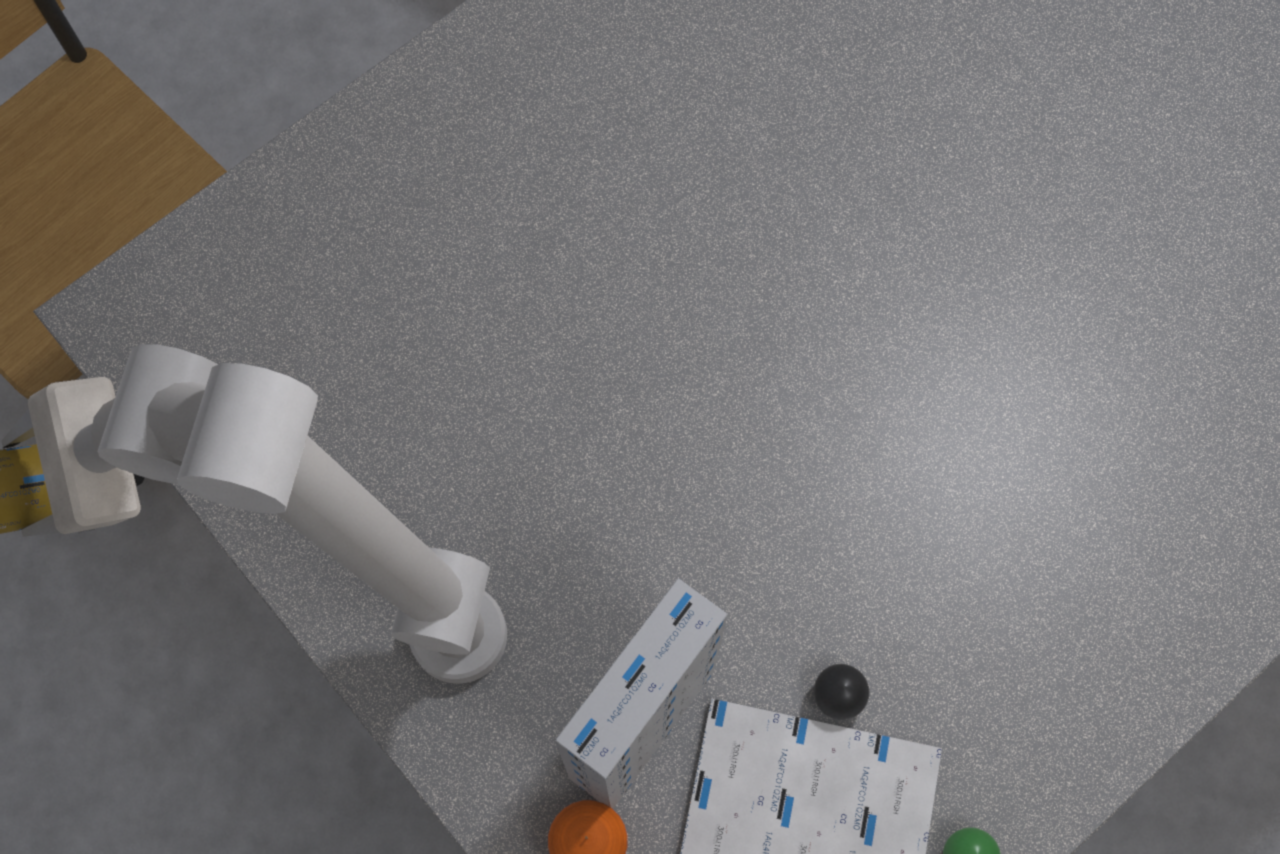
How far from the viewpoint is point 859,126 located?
6.163ft

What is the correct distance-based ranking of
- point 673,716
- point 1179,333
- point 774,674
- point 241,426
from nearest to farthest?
point 241,426, point 673,716, point 774,674, point 1179,333

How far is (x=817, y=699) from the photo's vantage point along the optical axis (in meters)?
1.626

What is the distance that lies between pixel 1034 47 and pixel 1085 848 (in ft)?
4.240

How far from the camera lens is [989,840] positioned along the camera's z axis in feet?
5.150

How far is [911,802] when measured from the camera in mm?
1615

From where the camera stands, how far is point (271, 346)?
5.873 ft

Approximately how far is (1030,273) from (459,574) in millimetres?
756

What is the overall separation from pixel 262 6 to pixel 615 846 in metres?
2.015

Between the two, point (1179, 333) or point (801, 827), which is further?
point (1179, 333)

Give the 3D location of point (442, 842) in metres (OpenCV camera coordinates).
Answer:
(-0.311, 0.655, 2.527)

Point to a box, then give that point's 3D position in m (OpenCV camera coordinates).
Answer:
(643,694), at (0.003, 0.230, 1.378)

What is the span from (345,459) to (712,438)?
0.401 metres

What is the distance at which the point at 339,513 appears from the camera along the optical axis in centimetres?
121.5

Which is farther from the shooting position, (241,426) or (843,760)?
(843,760)

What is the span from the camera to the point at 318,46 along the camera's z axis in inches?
117.83

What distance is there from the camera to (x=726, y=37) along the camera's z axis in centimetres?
191.7

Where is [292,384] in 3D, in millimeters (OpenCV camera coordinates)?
(-239, -29, 1101)
